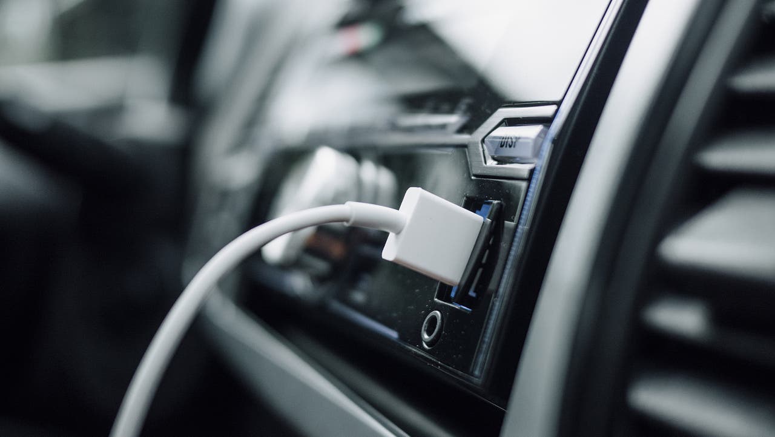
- the white usb connector at <433, 236> real width (millimeters): 15
- object length the usb port opening (millimeters): 22
- Euclidean the white usb connector at <433, 236>–the usb port opening at <478, 257> (millimeters): 10
